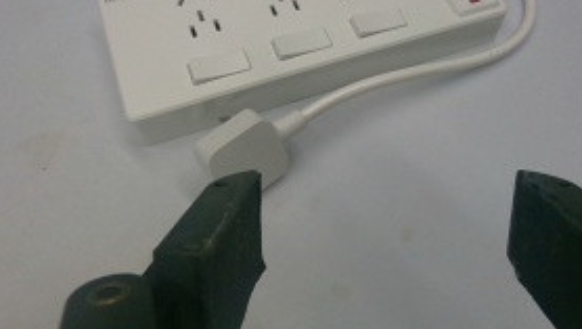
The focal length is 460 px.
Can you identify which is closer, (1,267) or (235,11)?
(1,267)

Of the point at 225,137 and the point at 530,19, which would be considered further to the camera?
the point at 530,19

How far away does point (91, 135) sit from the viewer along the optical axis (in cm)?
25.2

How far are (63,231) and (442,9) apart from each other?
0.742ft

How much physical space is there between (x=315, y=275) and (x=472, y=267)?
2.97 inches

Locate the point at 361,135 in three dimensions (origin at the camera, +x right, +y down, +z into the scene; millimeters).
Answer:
(38, -16, 243)

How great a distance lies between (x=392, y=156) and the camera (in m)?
0.237

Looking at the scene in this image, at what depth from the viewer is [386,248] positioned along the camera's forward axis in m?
0.216

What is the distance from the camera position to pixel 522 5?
10.93 inches

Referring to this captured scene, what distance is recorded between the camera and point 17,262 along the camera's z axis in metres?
0.223

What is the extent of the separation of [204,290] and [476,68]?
23.7 centimetres

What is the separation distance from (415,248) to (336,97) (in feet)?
0.278

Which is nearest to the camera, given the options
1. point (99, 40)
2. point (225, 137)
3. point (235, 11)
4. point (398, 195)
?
point (225, 137)

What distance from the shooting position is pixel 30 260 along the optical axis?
223 millimetres

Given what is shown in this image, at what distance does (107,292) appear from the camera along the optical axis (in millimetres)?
70

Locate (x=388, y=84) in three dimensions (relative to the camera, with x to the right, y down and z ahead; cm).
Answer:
(5.2, -4.2, 23.8)

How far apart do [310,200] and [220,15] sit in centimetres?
11.1

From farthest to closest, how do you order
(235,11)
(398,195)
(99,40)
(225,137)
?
(99,40) > (235,11) > (398,195) > (225,137)

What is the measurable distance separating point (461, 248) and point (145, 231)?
15.3 centimetres

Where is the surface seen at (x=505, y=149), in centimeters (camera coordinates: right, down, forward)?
(11.6, -0.8, 23.5)

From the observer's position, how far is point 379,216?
0.731 ft

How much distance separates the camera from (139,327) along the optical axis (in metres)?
0.062

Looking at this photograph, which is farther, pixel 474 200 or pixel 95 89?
pixel 95 89
